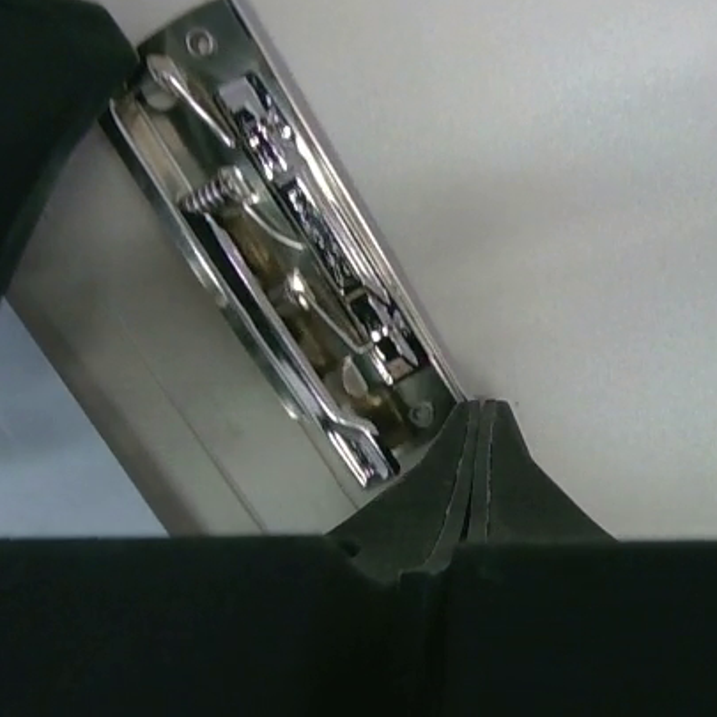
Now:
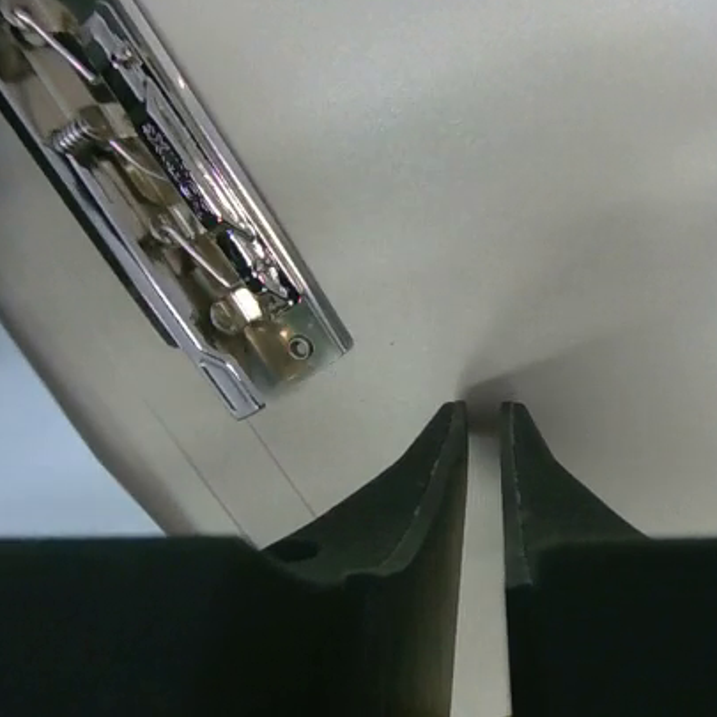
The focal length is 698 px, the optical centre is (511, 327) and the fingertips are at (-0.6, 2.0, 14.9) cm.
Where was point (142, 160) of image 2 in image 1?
[280, 223]
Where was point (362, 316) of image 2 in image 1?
[491, 377]
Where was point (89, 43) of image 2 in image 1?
[235, 109]
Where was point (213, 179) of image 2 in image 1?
[355, 244]
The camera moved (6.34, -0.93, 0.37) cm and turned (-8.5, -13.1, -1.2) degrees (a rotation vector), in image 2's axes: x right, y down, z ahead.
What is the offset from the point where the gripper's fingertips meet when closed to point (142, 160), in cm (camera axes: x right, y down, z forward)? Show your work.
In image 1: (280, 223)
Lens distortion: small
Corrected for the turn = (280, 223) rotated by (8.5, 13.1, 1.2) degrees = (446, 118)
Disparity in x = 446 - 142 = 304 px
Pixels from centre = 446 - 511 = -65 px
Depth = (focal length * move right - pixels from centre * move ahead) / disparity = (698 * 6.34 - (-65) * 0.37) / 304 = (4425.32 - (-24.05)) / 304 = 4449.37 / 304 = 14.6 cm
Right of the camera = (x - centre x) * depth / focal length = (142 - 511) * 14.6 / 698 = -7.7 cm
Down from the camera = (y - centre y) * depth / focal length = (160 - 327) * 14.6 / 698 = -3.5 cm
From the fingertips = (right, down, depth) - fingertips = (-7.7, -3.5, 14.6) - (-0.6, 2.0, 14.9) = (-7.1, -5.5, -0.3) cm
Would the fingertips close on that exact spot? no
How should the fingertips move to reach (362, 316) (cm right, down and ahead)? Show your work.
In image 1: (491, 377)
Lens distortion: small
Corrected for the turn = (491, 377) rotated by (8.5, 13.1, 1.2) degrees = (653, 274)
Disparity in x = 653 - 362 = 291 px
Pixels from centre = 653 - 511 = 142 px
Depth = (focal length * move right - pixels from centre * move ahead) / disparity = (698 * 6.34 - 142 * 0.37) / 291 = (4425.32 - 52.54) / 291 = 4372.78 / 291 = 15.0 cm
Right of the camera = (x - centre x) * depth / focal length = (362 - 511) * 15.0 / 698 = -3.2 cm
Down from the camera = (y - centre y) * depth / focal length = (316 - 327) * 15.0 / 698 = -0.2 cm
From the fingertips = (right, down, depth) - fingertips = (-3.2, -0.2, 15.0) - (-0.6, 2.0, 14.9) = (-2.6, -2.2, 0.1) cm
Would the fingertips close on that exact spot? no
